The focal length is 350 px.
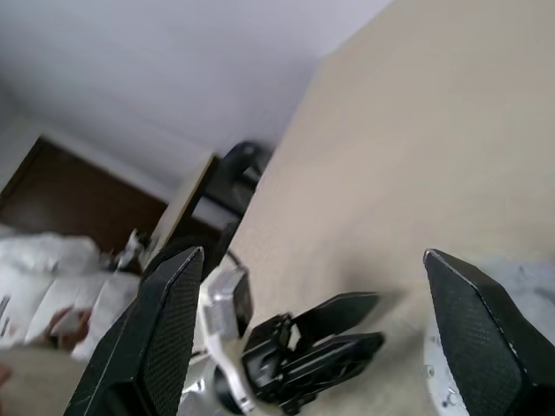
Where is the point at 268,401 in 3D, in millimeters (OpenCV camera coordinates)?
(-6, 125, 225)

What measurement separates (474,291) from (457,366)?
0.84 inches

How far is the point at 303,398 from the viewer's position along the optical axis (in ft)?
0.73

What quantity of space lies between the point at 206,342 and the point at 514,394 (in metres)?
0.21

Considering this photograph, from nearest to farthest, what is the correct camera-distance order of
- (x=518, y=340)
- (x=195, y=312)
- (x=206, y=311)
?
(x=518, y=340) < (x=195, y=312) < (x=206, y=311)

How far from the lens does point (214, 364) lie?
251mm

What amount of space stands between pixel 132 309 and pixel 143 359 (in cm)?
1.6

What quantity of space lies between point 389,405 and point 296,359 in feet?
0.21

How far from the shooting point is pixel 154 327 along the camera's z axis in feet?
0.22

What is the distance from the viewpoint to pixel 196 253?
10.1cm

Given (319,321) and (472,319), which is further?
(319,321)

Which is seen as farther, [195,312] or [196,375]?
[196,375]

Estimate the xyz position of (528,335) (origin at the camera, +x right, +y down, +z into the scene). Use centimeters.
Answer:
(4.9, 2.5, 6.7)

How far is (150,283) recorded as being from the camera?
82mm

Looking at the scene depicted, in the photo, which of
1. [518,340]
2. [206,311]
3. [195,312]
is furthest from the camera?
[206,311]

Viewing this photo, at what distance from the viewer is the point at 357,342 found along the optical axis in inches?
7.64

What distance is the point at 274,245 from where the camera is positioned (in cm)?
52.5

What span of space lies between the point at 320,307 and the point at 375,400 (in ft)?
0.23

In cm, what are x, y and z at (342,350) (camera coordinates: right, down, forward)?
(3.6, 8.0, 19.7)

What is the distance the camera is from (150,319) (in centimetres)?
6.9

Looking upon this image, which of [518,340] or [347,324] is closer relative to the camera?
[518,340]

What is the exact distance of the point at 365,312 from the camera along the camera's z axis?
243mm
